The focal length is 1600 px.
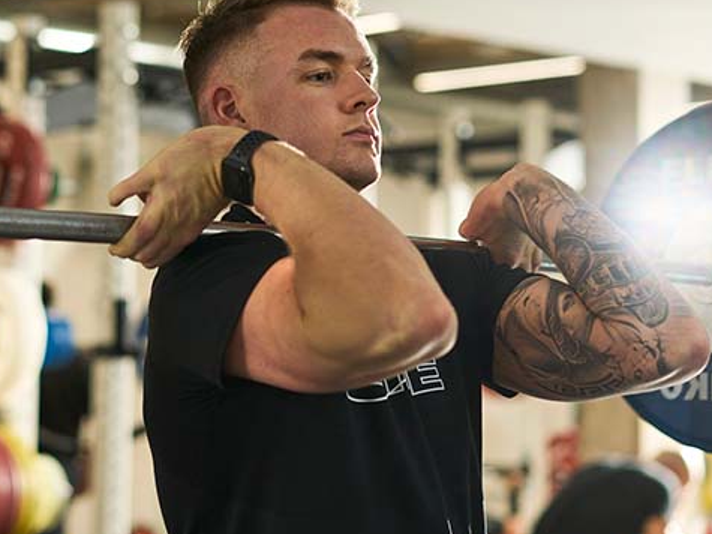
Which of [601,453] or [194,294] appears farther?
[601,453]

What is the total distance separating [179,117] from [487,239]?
399 centimetres

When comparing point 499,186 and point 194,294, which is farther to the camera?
point 499,186

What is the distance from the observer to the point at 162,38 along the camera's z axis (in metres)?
7.80

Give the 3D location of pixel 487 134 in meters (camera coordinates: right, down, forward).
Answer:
(0.81, -0.81, 9.79)

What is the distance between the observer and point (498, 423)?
32.5 ft

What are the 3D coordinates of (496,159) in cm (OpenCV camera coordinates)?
(82, -62, 933)

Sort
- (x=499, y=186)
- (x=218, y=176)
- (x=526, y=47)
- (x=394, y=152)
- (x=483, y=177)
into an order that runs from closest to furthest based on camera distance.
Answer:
(x=218, y=176), (x=499, y=186), (x=526, y=47), (x=394, y=152), (x=483, y=177)

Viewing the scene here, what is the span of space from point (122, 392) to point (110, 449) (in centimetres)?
17

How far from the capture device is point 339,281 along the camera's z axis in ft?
4.49

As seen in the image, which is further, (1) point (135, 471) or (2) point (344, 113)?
(1) point (135, 471)

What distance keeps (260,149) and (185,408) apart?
0.85ft

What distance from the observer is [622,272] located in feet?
5.71

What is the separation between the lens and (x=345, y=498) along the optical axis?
150 cm

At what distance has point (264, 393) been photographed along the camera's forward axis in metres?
1.51

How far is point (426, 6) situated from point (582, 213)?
3.64 meters

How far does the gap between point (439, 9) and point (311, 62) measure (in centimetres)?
375

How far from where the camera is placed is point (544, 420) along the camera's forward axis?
9.54 meters

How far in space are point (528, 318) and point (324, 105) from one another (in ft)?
1.08

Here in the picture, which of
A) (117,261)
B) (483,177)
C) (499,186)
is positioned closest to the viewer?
(499,186)

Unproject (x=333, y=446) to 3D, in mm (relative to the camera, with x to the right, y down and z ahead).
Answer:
(-21, 169, 1511)

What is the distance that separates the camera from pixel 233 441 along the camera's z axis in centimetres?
152

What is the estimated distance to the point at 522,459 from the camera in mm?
9319
